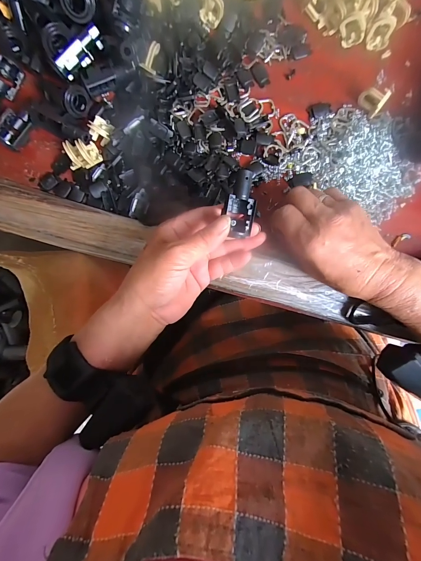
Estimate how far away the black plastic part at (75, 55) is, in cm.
24.7
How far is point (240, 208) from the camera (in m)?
0.21
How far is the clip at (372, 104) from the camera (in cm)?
26.4
